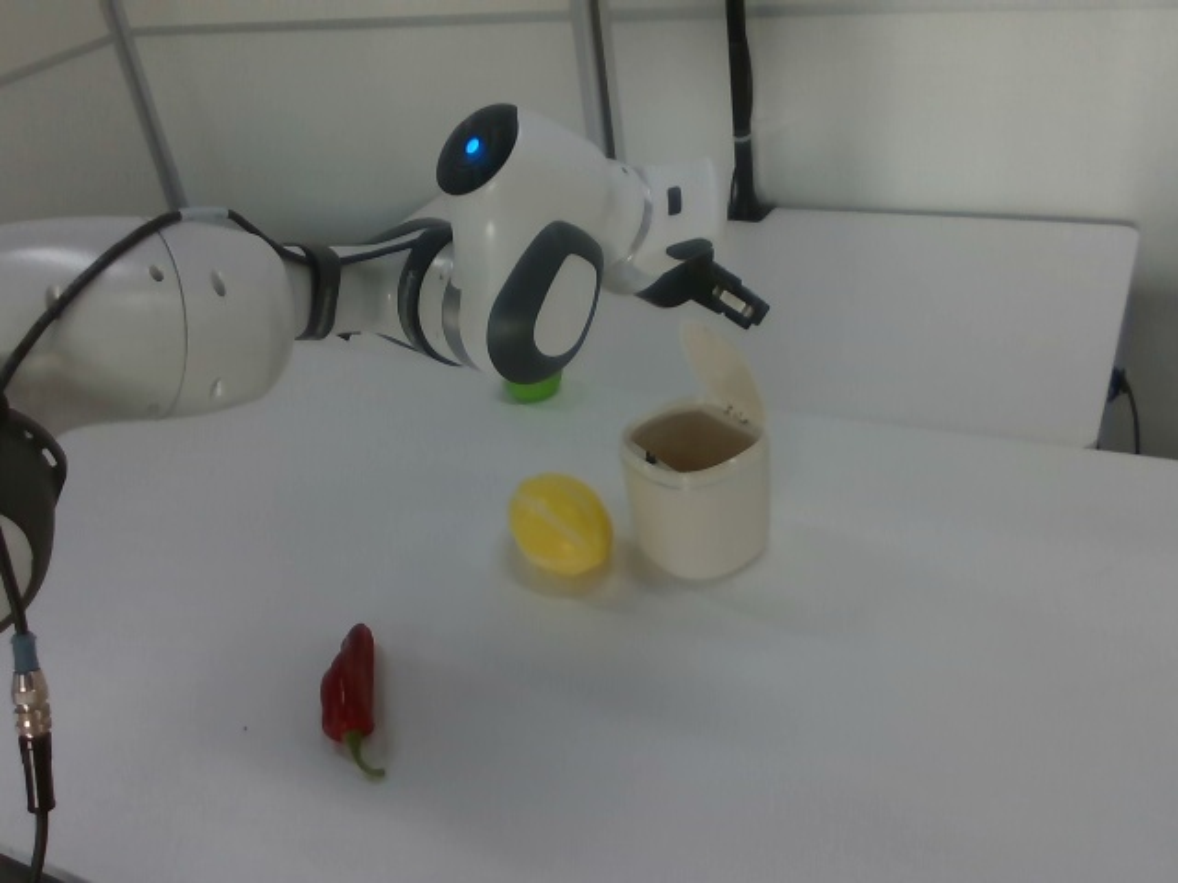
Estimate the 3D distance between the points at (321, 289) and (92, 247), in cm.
21.0
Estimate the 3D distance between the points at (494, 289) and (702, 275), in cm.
20.6
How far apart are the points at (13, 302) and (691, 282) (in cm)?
49.3
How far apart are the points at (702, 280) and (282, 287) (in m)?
0.369
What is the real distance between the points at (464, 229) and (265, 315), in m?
0.180
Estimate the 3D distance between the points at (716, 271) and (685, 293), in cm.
4.9
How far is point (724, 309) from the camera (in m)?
0.939
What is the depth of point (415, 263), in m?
0.784
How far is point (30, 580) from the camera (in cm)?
50.7
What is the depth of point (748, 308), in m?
0.889
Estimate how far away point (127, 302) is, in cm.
54.6
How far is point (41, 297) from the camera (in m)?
0.523
